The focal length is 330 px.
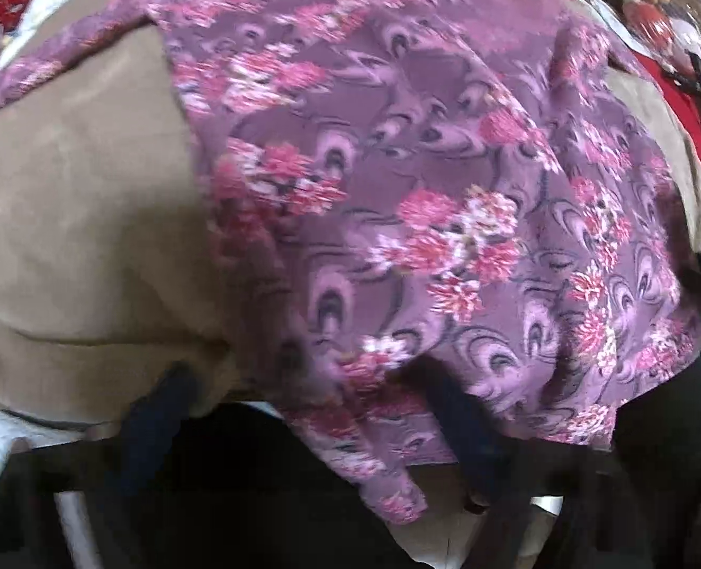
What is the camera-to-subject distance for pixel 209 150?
12.4cm

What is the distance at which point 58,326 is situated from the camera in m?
0.105

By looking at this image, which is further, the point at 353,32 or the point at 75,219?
the point at 353,32

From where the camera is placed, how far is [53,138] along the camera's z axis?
4.60 inches

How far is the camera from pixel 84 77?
13.3 cm

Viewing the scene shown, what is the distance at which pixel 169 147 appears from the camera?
0.409 feet

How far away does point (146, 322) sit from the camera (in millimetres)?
113

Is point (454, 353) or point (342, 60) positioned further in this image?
point (342, 60)

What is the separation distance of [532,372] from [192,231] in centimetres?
15.8

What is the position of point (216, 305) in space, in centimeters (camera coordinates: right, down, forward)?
(-5.0, 0.8, 11.4)

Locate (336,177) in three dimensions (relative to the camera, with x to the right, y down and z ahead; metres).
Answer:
(-0.005, -0.043, 0.127)

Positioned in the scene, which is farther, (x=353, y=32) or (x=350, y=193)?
(x=353, y=32)

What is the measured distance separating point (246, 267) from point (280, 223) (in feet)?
0.077

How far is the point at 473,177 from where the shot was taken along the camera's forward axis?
123 millimetres

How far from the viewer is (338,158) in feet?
0.425

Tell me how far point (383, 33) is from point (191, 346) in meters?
0.194

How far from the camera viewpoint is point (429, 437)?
129mm

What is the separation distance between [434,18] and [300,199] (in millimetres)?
175

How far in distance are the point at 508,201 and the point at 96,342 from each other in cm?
18.5

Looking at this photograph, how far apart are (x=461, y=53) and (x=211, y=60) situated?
137 mm

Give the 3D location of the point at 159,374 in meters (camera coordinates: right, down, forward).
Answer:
(-0.075, 0.037, 0.111)
